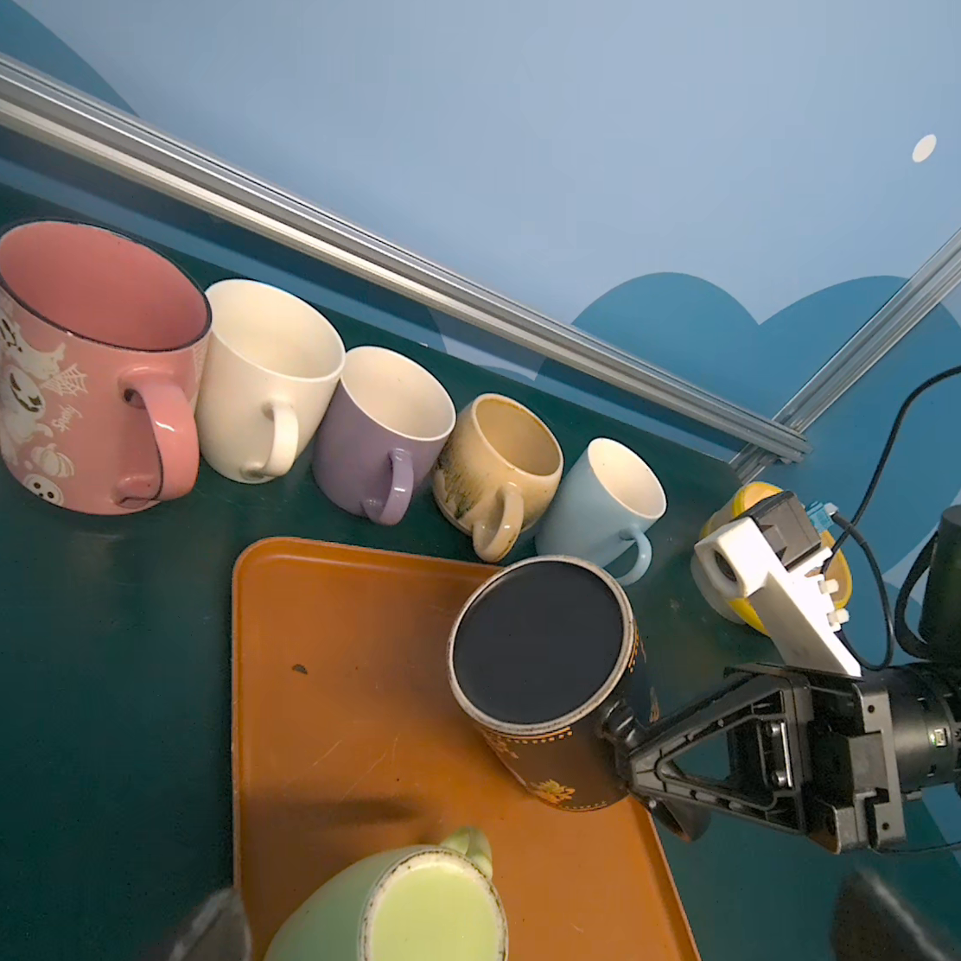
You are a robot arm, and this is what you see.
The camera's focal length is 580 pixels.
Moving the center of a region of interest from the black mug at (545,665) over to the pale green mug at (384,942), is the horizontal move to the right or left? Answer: left
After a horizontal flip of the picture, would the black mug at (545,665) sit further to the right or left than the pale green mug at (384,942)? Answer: left
